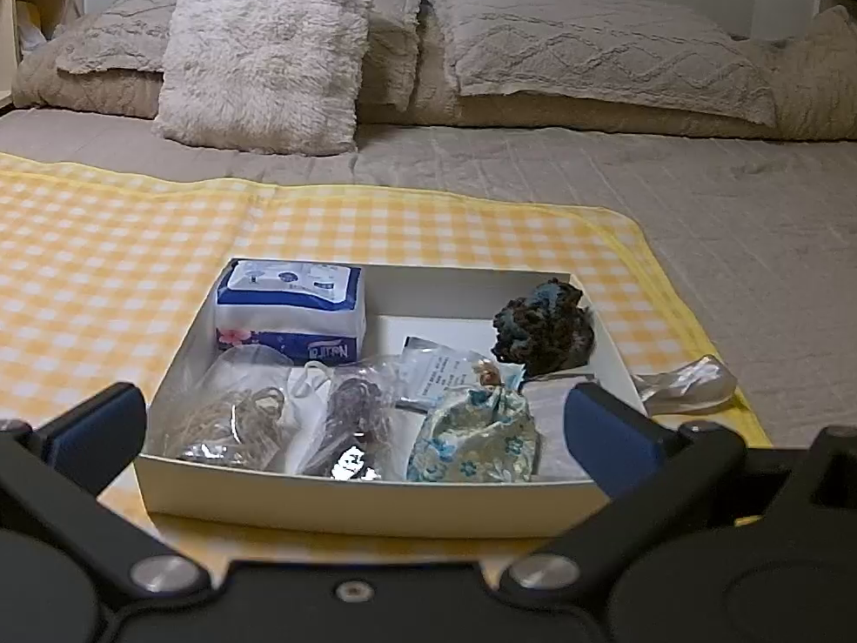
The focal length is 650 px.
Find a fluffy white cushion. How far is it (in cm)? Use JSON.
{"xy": [268, 46], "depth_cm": 101.2}
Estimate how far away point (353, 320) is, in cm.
49.9
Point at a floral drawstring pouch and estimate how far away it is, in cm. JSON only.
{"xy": [472, 438], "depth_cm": 37.2}
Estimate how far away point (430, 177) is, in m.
0.930
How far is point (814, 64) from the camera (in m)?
1.193
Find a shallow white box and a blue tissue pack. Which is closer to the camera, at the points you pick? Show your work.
Shallow white box: pixel (346, 507), depth ≈ 33.8 cm
Blue tissue pack: pixel (292, 311), depth ≈ 50.3 cm
Depths: 33.8 < 50.3
Closer to the camera: shallow white box
